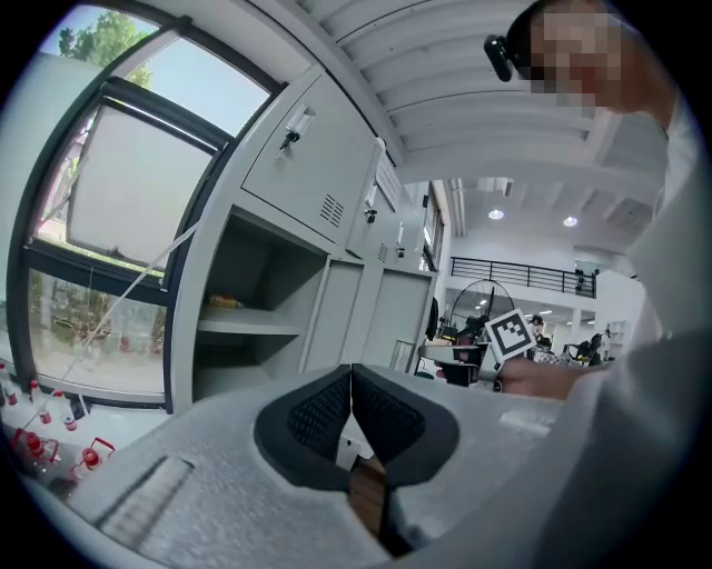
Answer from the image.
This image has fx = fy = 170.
Relative to the camera, the surface at (x=404, y=136) sits at a depth of 132.5 cm.
Between the surface at (x=294, y=187) and the surface at (x=310, y=252), the lens is nearest to the surface at (x=294, y=187).
In the depth comparison of the surface at (x=444, y=257) and the surface at (x=407, y=262), the closer one is the surface at (x=407, y=262).
